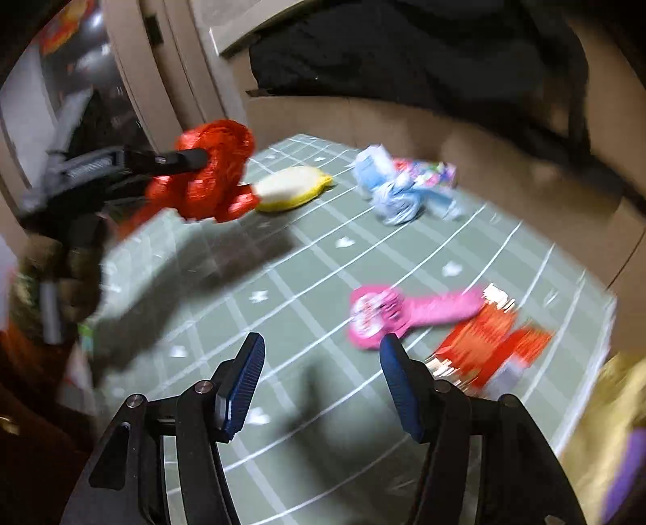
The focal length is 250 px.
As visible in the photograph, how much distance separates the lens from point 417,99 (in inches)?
7.98

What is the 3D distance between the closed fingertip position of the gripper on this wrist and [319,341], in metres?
0.059

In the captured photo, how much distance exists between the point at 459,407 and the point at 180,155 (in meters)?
0.217

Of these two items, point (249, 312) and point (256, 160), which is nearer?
point (249, 312)

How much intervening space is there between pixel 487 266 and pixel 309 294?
17.0 cm

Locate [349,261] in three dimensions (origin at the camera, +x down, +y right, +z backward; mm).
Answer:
(-11, 26, -232)

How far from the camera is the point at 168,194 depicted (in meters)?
0.157

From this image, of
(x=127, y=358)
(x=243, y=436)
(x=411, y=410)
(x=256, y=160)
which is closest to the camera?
(x=411, y=410)

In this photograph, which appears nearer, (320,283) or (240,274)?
(320,283)

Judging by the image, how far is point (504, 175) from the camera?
0.207 metres

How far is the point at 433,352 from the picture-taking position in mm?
161

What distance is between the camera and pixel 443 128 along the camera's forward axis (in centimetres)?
23.9

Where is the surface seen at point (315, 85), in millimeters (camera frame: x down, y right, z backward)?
(-329, -11, -344)

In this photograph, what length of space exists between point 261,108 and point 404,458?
2.516 feet

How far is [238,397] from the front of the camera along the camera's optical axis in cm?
7.6

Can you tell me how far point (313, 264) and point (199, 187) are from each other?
0.416 ft

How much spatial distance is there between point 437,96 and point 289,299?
0.269m

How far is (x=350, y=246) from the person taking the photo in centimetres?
24.5

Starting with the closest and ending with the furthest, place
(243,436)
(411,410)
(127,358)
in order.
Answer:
1. (411,410)
2. (243,436)
3. (127,358)

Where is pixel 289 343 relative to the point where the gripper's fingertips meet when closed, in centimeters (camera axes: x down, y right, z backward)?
(1.9, -2.6, -6.1)

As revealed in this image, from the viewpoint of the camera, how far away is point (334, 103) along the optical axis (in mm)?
362

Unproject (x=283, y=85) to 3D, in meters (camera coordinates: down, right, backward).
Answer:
(-0.392, -0.079, -0.404)

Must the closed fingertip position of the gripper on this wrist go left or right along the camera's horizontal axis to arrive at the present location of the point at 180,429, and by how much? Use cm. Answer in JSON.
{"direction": "left", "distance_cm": 4.1}

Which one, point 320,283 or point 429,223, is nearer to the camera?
point 320,283

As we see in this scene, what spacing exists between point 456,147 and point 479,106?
83 millimetres

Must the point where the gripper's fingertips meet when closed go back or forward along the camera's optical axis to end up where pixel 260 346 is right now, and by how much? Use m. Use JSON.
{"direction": "back", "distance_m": 0.019}

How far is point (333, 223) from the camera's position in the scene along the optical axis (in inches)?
10.76
